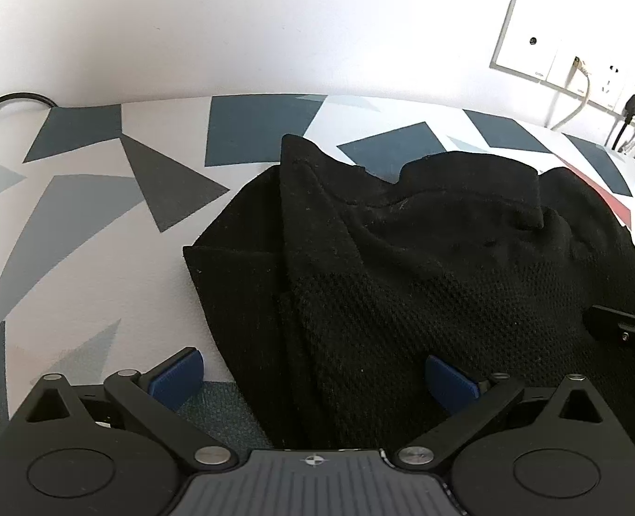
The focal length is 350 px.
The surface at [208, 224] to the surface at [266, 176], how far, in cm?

4.4 centimetres.

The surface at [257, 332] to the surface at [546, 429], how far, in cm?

11.5 centimetres.

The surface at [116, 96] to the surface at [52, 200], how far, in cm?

14.4 centimetres.

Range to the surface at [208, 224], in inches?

7.9 inches.

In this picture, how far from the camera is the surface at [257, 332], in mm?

145 millimetres.

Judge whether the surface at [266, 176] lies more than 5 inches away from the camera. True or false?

True.

